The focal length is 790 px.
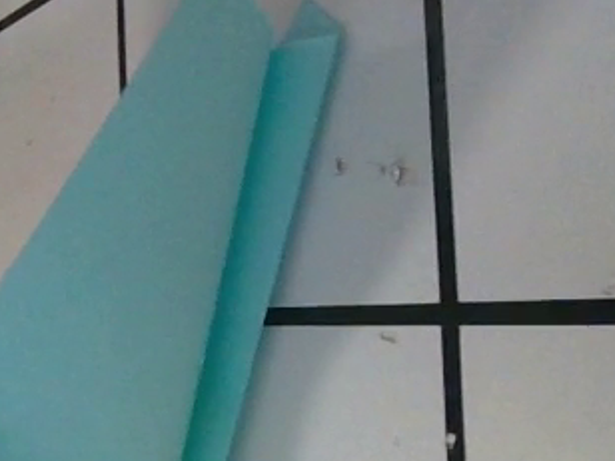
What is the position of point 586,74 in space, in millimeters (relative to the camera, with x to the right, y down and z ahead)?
(42, -24, 124)

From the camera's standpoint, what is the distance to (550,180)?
0.127m

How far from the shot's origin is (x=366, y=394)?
15.2 centimetres

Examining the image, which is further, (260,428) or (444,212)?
(260,428)

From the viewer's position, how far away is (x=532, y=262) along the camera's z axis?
0.422ft

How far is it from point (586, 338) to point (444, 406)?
0.029 meters

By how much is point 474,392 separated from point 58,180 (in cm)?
15.2

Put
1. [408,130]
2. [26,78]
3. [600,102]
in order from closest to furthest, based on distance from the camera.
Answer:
[600,102] → [408,130] → [26,78]

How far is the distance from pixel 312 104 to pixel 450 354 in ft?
0.187

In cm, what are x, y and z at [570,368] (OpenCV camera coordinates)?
(4.1, 2.2, 12.4)

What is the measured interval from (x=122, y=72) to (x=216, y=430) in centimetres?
9.9

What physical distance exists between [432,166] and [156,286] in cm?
5.9

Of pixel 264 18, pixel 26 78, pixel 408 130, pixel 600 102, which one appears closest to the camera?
pixel 600 102

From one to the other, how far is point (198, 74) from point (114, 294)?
0.047 metres

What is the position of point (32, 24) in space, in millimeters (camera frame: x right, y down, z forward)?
(-87, -65, 250)

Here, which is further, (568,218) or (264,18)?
(264,18)

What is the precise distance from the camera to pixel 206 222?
16.2cm

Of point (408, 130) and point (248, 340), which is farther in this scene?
point (248, 340)

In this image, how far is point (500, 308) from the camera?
0.434 feet

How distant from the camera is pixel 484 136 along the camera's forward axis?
0.136 metres

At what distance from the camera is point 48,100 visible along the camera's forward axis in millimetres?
242

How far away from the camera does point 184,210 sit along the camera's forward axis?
0.158m

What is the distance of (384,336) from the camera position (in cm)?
14.9
